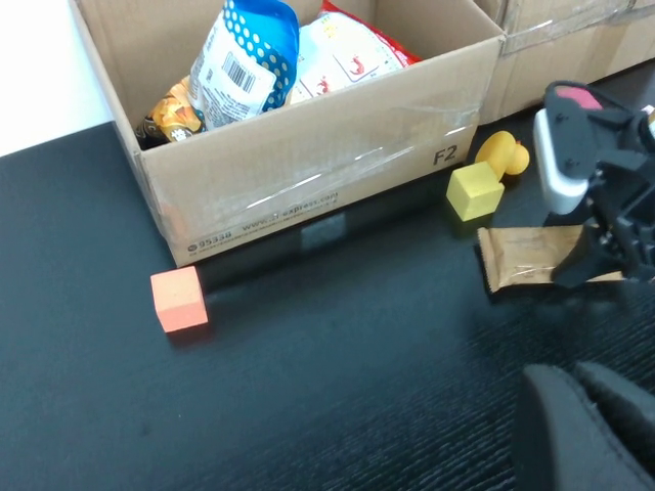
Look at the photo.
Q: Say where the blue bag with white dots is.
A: The blue bag with white dots is inside the open cardboard box.
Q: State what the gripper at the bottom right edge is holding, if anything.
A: The gripper at the bottom right edge isn't holding anything.
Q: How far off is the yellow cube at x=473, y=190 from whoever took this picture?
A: It's 0.584 m away.
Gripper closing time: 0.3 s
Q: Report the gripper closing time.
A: The gripper closing time is 0.3 s.
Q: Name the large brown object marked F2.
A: An open cardboard box.
